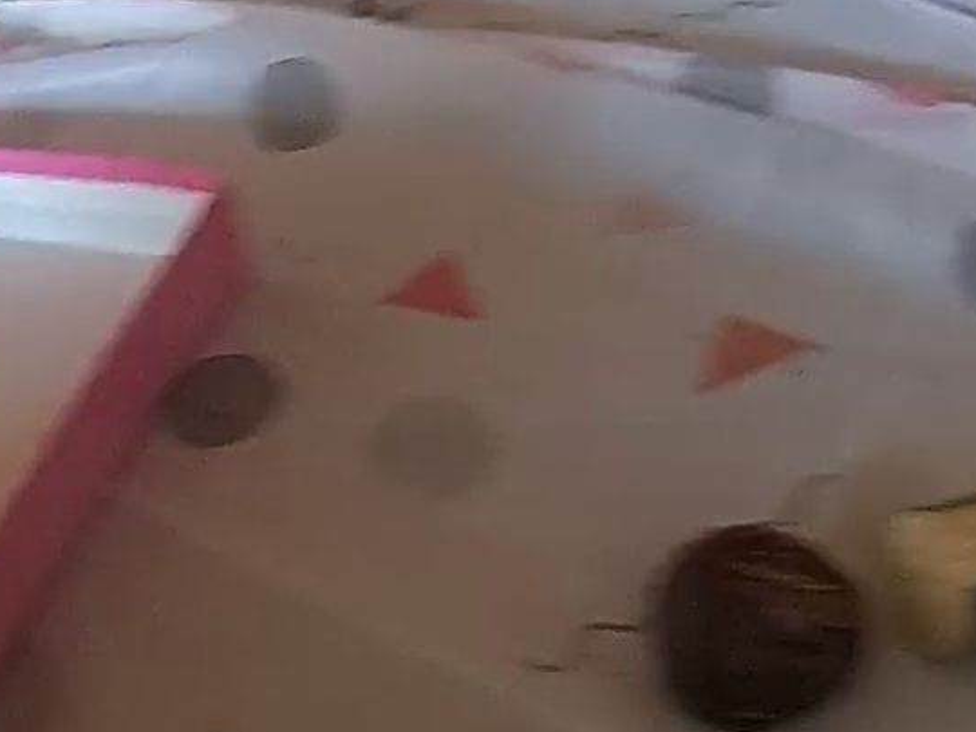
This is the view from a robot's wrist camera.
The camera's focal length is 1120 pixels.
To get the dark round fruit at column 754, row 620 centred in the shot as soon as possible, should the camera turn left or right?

right

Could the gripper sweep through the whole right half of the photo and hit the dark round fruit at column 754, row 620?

yes

